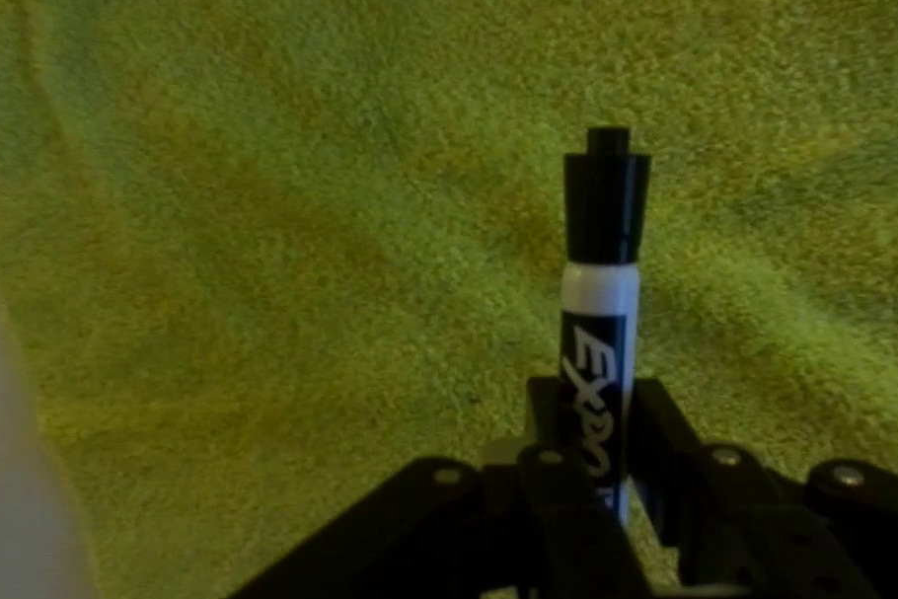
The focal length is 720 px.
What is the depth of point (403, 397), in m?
0.238
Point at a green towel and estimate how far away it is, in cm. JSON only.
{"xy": [250, 147], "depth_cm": 22.2}
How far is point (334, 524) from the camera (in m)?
0.108
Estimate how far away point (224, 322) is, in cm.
24.2
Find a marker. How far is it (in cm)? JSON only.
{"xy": [605, 172], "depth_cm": 14.5}
